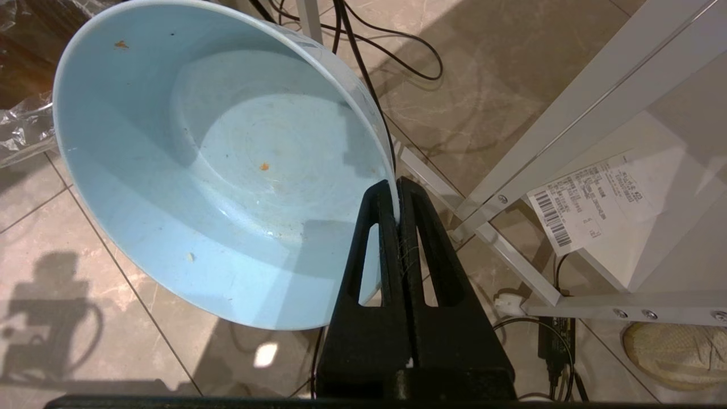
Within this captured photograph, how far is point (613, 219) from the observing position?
1.362 feet

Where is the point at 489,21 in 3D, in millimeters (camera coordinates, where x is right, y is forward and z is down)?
(303, 851, -442)

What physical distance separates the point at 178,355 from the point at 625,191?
740mm

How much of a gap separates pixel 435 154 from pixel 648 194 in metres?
0.397

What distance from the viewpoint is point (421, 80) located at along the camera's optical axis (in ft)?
2.650

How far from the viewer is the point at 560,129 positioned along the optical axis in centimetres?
27.9

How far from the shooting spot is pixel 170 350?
0.654 metres

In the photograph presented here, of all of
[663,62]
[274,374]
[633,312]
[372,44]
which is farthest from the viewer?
[372,44]

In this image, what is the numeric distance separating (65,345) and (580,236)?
858 mm

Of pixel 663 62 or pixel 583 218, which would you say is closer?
pixel 663 62

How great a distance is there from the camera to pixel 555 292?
53.4 cm

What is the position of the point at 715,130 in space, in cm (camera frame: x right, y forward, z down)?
(43.8, 44.0, -9.5)

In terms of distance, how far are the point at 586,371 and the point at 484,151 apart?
1.522 feet

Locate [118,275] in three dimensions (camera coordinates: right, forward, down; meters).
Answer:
(-0.467, 0.693, 0.131)

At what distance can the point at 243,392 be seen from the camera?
0.635m

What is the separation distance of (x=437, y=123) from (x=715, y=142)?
449mm

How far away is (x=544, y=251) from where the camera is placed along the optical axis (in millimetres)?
717

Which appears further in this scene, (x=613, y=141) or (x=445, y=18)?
(x=445, y=18)

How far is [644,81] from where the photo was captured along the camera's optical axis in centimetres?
20.3

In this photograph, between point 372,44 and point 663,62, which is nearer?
point 663,62

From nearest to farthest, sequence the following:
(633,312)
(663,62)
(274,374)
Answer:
1. (663,62)
2. (633,312)
3. (274,374)

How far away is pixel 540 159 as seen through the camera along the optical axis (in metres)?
0.319

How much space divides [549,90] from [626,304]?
57.2 centimetres
